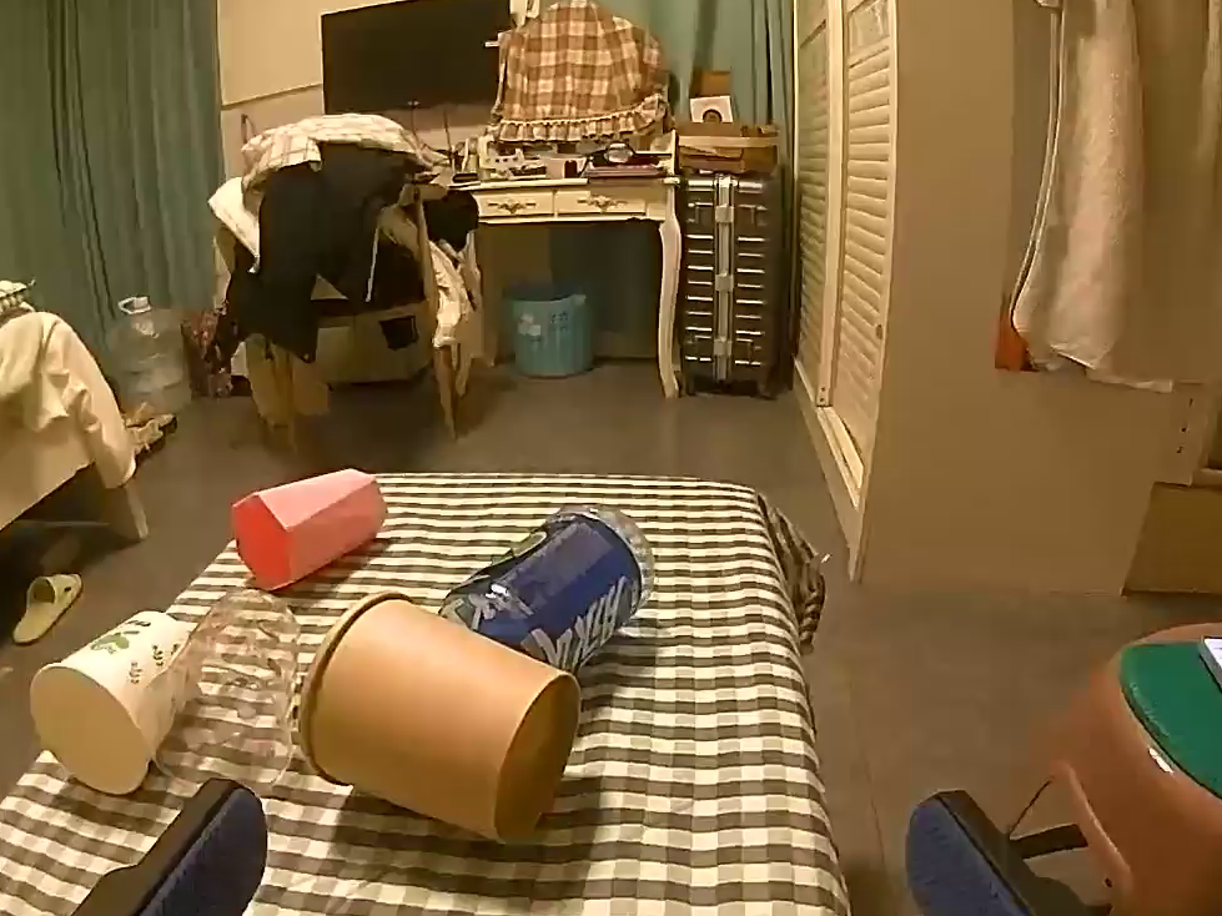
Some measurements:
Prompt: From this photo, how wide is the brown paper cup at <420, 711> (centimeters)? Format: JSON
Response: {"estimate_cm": 7.3}

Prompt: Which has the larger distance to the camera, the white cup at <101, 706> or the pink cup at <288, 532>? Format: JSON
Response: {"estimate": "pink cup"}

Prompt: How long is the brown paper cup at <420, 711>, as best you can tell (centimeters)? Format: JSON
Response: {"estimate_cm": 10.8}

